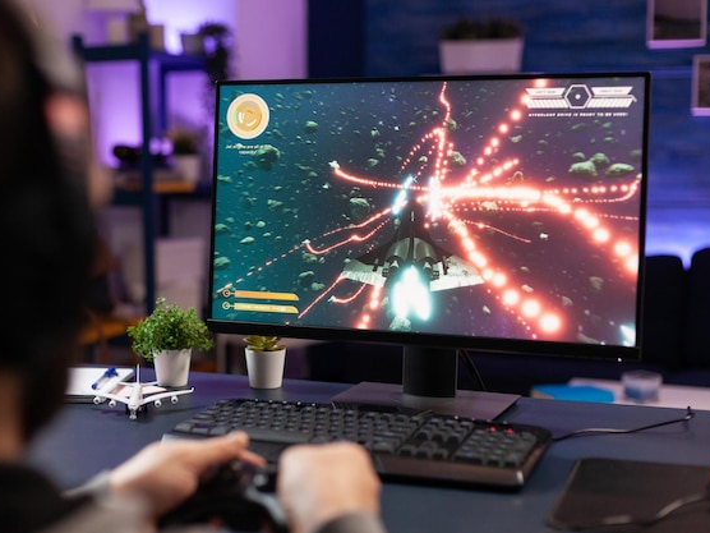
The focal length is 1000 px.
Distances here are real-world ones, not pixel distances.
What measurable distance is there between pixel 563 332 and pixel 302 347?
3.23 metres

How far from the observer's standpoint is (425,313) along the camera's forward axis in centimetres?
140

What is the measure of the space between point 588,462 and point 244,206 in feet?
2.06

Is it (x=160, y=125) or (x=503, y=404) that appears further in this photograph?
(x=160, y=125)

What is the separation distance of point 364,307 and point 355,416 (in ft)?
0.65

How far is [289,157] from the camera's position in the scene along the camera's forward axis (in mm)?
1481

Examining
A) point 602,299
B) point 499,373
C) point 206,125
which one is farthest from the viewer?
point 206,125

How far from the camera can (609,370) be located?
4023 millimetres

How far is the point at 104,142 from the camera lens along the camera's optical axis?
15.0ft

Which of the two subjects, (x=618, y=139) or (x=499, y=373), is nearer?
(x=618, y=139)

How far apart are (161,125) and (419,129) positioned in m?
3.53

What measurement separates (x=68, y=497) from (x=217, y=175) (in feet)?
3.23

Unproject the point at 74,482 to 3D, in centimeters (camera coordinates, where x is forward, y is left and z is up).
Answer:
(111, 31, -24)

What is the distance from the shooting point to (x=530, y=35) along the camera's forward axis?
4.59m

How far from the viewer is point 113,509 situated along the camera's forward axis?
0.58 meters

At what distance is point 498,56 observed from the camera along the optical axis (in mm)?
4380

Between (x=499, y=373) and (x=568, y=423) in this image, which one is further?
(x=499, y=373)

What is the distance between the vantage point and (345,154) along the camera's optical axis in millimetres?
1446

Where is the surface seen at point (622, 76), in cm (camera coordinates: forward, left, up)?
(131, -35, 25)

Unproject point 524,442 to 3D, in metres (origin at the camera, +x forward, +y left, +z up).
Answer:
(1.20, -0.20, -0.21)

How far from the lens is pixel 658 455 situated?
1.25 metres

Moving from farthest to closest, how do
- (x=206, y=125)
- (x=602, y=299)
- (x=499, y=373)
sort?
1. (x=206, y=125)
2. (x=499, y=373)
3. (x=602, y=299)
